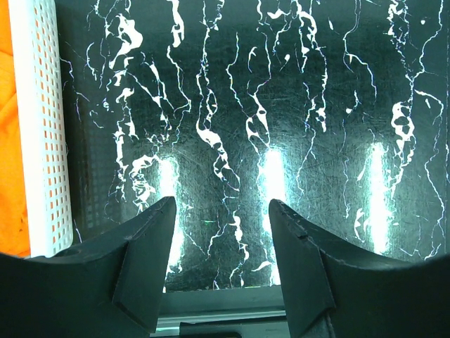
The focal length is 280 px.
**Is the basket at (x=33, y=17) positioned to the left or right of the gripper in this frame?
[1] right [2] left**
2

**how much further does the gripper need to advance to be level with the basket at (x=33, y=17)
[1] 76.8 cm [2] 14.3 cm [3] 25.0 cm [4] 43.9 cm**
2

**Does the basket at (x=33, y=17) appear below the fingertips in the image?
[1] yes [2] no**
2

